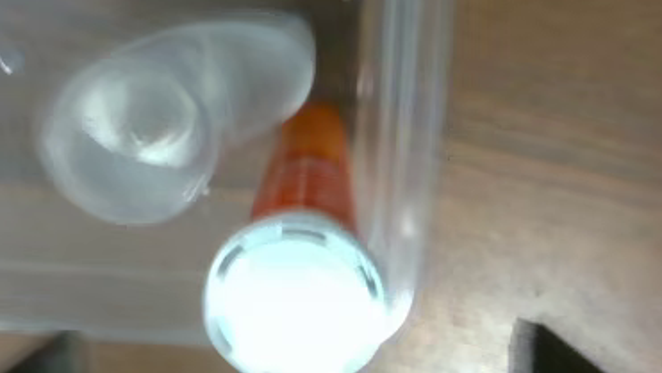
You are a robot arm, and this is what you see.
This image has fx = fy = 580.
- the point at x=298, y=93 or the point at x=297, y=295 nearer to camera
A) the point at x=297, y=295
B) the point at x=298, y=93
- A)
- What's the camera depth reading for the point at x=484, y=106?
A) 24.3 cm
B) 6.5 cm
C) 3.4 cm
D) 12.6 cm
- A)
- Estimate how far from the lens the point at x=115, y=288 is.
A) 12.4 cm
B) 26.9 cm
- B)
